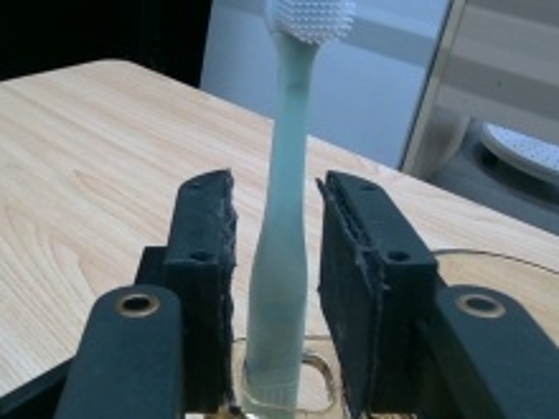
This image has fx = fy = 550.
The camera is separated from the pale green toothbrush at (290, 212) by 3.8 inches.
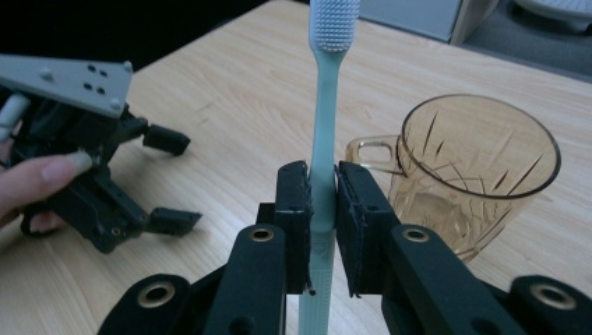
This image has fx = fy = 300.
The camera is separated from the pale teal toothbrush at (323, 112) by 3.9 inches.
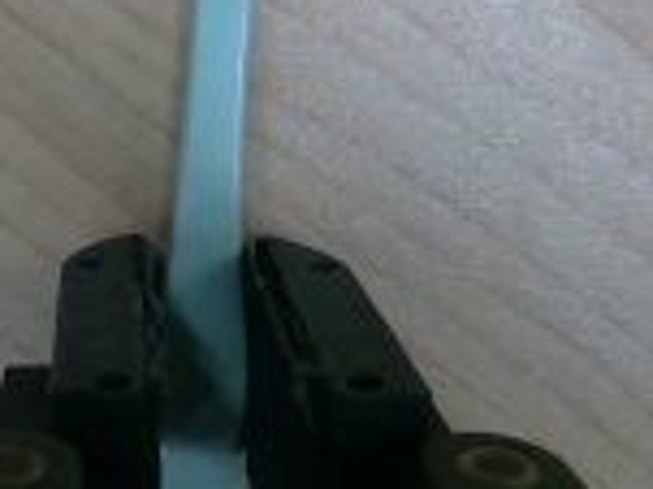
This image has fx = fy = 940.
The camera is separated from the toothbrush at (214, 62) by 3.9 inches.
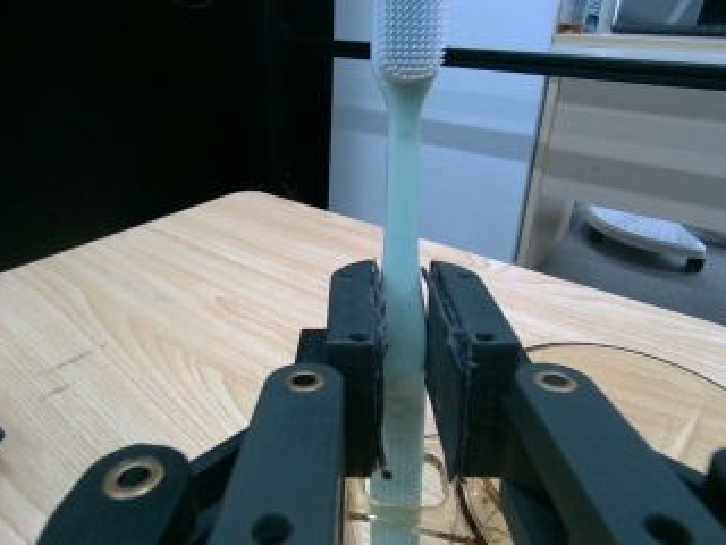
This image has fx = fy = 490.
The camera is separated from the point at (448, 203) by 62.0 inches.
